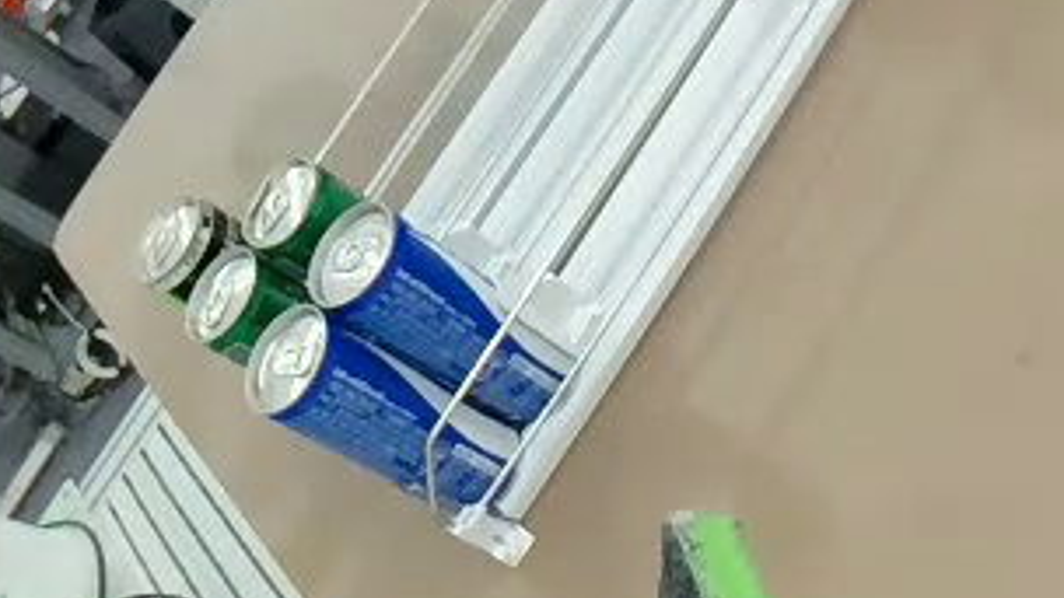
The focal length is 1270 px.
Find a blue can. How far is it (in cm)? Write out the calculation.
Position in the image: (316, 379)
Opposite edges: (350, 455), (404, 369)
Apparent span = √((404 − 350)² + (455 − 369)²) = 102 px
Physical span ≈ 4.6 cm
Distance from the camera = focal length × physical span ÷ apparent span = 1270 × 4.6 ÷ 102 = 57.3 cm
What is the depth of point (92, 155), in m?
3.042
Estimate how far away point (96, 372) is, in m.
2.846
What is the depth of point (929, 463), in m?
0.461
